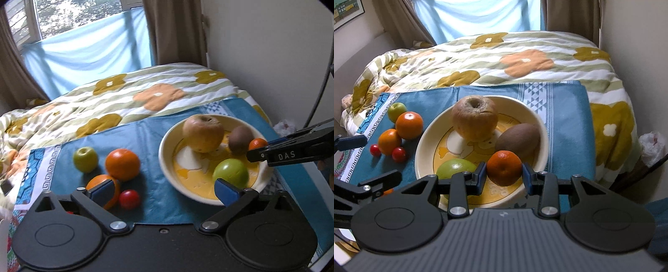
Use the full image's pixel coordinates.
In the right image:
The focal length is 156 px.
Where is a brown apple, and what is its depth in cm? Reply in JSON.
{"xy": [474, 117], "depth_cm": 20.4}
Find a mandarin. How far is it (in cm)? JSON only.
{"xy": [504, 167], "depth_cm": 12.8}
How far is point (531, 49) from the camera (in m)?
0.822
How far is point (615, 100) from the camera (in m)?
0.458
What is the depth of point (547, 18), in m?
1.024
